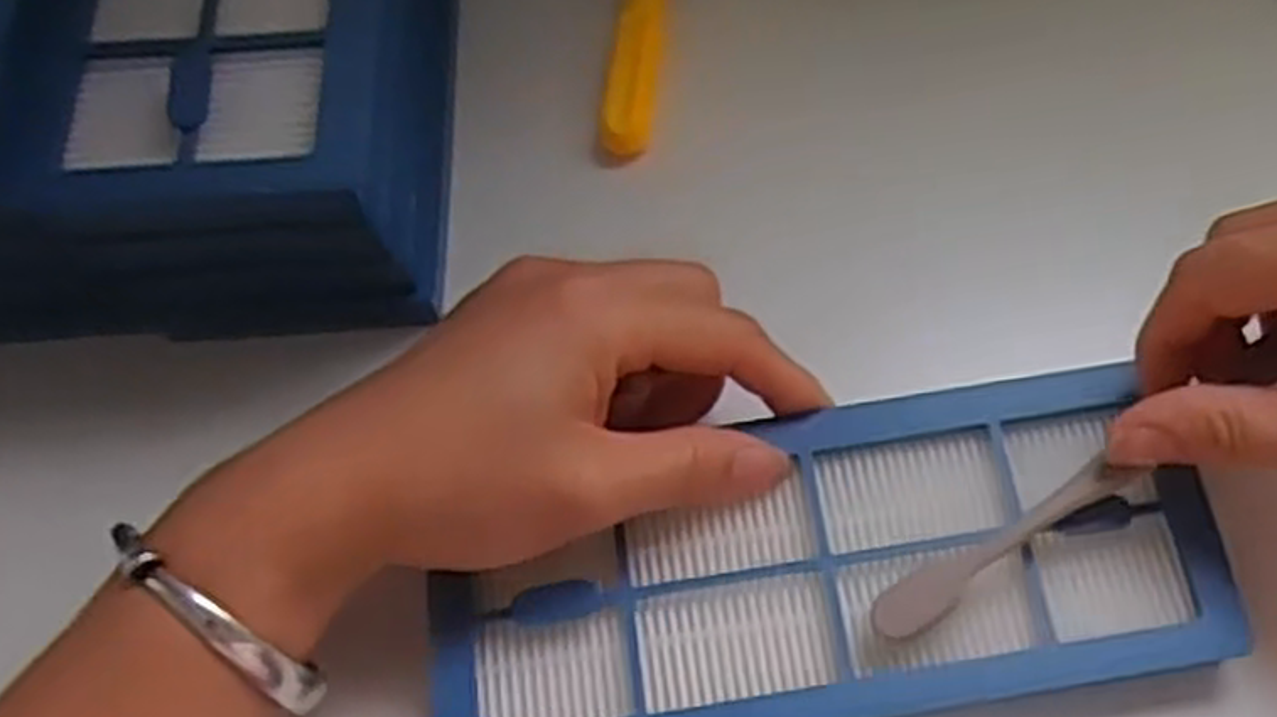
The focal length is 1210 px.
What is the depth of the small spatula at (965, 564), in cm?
31.2
